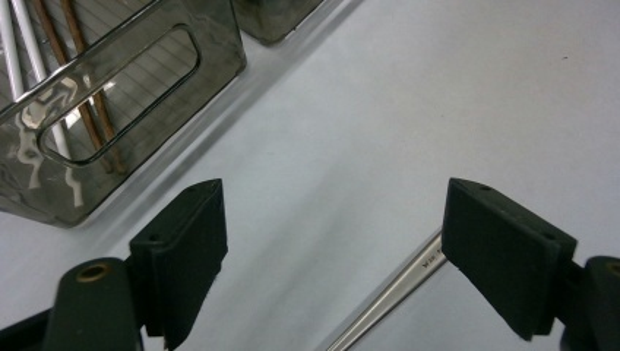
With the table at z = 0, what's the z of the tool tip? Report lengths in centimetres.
I'd estimate 6.5 cm.
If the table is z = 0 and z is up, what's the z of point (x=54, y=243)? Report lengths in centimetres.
It's 0.0 cm up.
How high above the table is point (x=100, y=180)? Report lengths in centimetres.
It's 1.9 cm up.
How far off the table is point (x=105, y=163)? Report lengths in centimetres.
It's 2.6 cm up.
